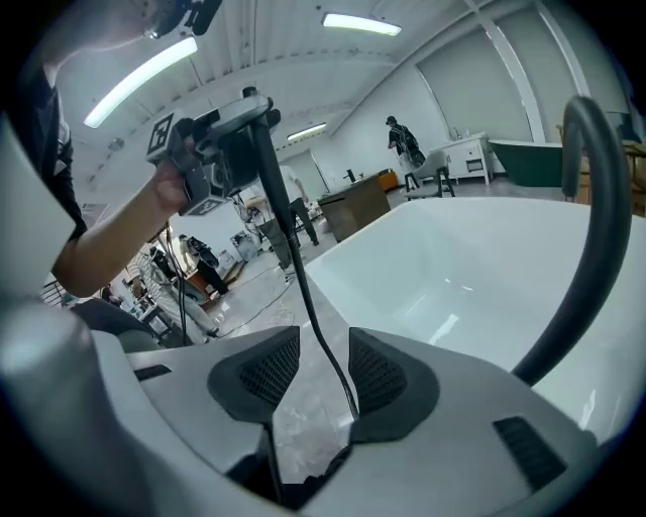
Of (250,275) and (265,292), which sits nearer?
(265,292)

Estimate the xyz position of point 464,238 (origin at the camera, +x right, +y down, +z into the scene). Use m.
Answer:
(0.659, -0.071, 0.554)

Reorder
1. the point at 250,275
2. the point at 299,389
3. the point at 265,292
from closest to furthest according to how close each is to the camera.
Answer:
1. the point at 299,389
2. the point at 265,292
3. the point at 250,275

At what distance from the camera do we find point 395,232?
0.76 m

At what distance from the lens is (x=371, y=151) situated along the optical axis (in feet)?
13.30

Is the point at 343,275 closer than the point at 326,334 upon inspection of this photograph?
Yes

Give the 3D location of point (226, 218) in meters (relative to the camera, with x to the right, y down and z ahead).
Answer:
(-3.383, -1.247, 4.781)

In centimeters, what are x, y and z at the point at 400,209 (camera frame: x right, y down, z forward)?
(44.4, -25.5, 80.1)

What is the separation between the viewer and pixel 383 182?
3.98 meters

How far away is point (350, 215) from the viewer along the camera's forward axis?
1.48 metres

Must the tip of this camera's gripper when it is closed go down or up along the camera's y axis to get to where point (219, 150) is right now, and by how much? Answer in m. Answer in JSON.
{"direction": "up", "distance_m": 0.192}

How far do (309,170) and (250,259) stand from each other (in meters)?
3.75

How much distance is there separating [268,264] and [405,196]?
2957mm

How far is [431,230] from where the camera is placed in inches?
27.57

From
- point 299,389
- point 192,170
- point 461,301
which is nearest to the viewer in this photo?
point 192,170

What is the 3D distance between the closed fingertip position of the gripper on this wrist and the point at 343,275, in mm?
616

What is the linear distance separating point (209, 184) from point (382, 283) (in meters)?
0.79

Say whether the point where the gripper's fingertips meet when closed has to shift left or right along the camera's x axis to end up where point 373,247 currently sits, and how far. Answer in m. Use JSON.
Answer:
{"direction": "right", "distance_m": 0.263}

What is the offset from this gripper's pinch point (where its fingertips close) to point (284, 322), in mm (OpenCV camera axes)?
(-354, 591, 1228)

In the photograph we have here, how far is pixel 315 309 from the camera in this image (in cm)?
132.6

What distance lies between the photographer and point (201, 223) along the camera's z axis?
4509 mm

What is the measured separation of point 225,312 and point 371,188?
105.99 inches

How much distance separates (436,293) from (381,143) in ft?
14.77

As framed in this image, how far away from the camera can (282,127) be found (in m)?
3.08

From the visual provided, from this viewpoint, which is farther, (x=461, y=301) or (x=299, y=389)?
(x=299, y=389)

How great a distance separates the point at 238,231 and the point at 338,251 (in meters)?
5.39

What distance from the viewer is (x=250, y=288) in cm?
254.6
